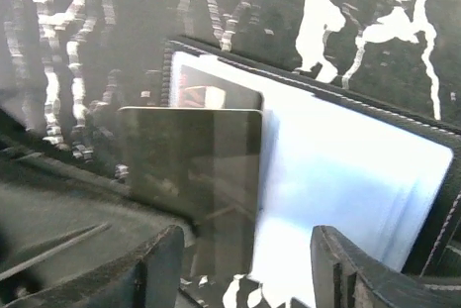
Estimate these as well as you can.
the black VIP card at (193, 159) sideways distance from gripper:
Left 2.1 cm
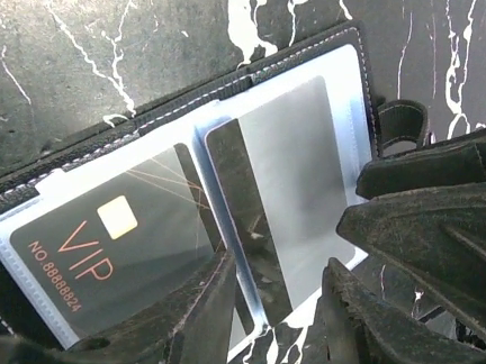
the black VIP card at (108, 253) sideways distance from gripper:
Left 4.8 cm
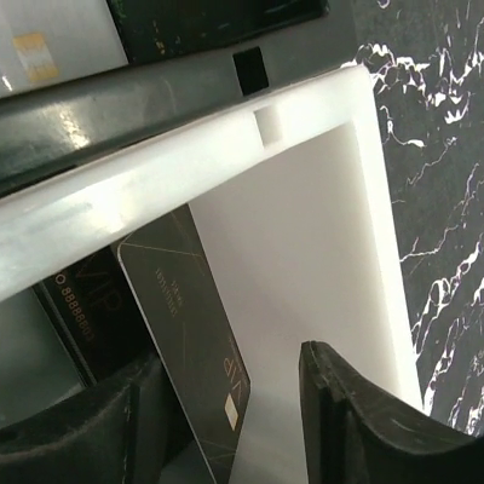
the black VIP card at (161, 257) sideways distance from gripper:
Left 2.0 cm
